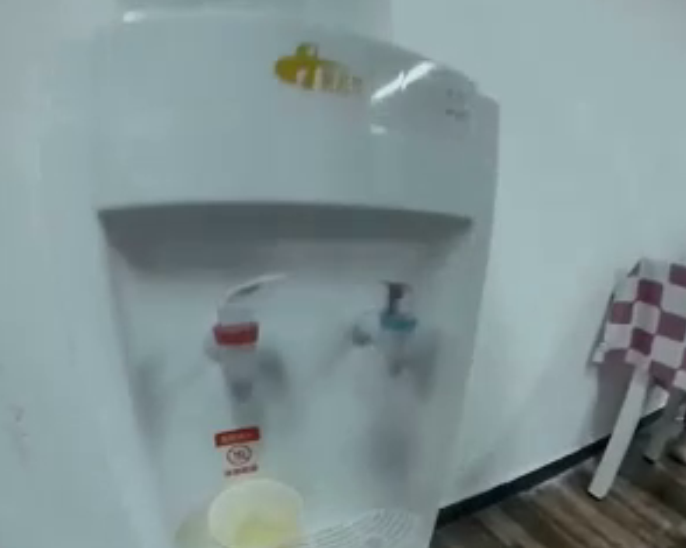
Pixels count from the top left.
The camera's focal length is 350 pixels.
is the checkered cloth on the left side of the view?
No, it's on the right.

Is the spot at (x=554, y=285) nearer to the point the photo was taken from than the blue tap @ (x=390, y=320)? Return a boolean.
false

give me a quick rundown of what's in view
A white water dispenser with two taps stands against a pale wall, with a cup at the bottom of its front recess. To the right, a checkered cloth hangs over something with light-colored legs on a wood-look floor.

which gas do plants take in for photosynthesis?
Carbon dioxide

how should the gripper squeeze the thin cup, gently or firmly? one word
Gently

